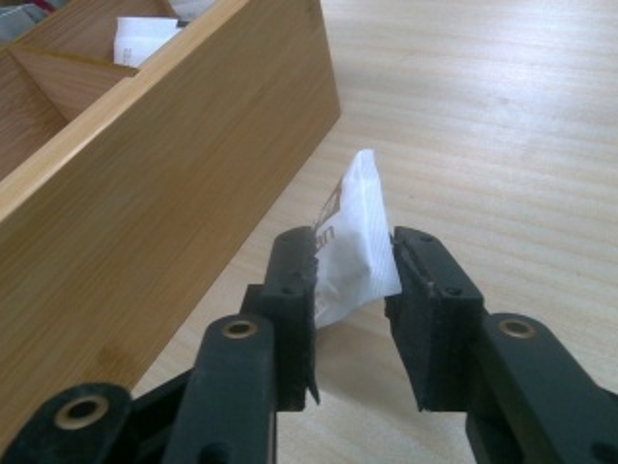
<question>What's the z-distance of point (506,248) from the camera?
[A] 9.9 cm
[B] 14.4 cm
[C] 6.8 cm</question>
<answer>B</answer>
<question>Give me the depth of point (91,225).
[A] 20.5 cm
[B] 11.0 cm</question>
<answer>B</answer>
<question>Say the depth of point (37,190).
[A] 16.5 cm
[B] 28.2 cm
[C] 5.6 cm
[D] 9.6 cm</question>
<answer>D</answer>
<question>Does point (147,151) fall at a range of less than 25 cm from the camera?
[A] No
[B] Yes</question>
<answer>B</answer>
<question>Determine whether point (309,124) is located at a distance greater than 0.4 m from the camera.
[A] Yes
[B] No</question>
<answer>B</answer>
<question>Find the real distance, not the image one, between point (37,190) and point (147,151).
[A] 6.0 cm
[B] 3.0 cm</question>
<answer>B</answer>
